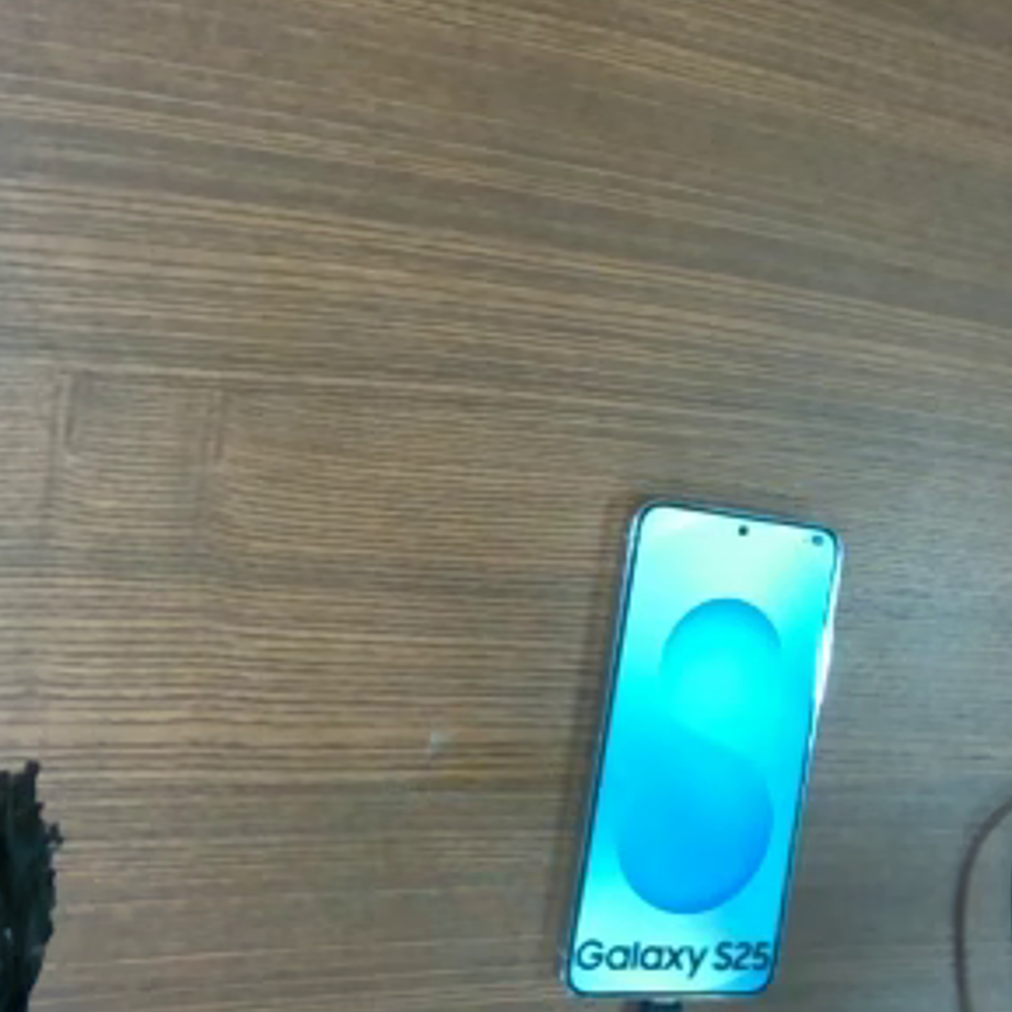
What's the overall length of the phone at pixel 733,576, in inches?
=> Roughly 5.7 inches.
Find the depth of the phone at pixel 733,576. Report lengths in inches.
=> Approximately 13.5 inches.
